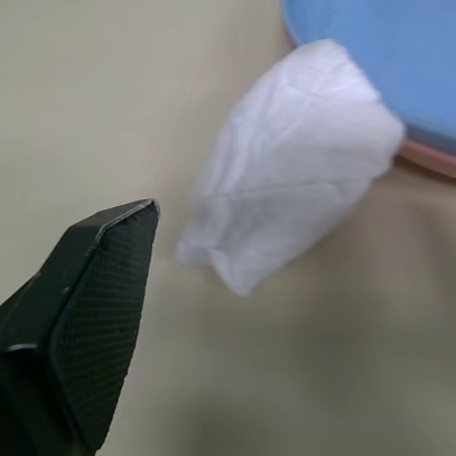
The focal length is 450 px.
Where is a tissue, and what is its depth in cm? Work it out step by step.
Location: (292, 164)
Edge pixels: (194, 262), (366, 78)
Size in pixels = √((366 − 194)² + (262 − 78)²) = 252 px
Physical size ≈ 7.2 cm
Depth = focal length × physical size ÷ size in pixels = 450 × 7.2 ÷ 252 = 12.9 cm
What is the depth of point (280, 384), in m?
0.106
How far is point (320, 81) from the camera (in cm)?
12.4
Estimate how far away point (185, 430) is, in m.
0.094
